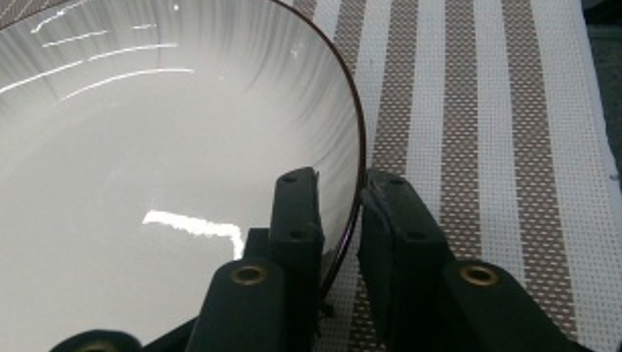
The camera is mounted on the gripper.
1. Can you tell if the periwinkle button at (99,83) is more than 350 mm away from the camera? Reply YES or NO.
I can't see the periwinkle button here.
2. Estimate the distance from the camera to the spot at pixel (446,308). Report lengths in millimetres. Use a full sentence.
The camera sees the spot at pixel (446,308) at a depth of 68 mm.
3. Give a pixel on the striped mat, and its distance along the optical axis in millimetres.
(494,76), 160 mm
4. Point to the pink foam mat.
There isn't a pink foam mat in this view.
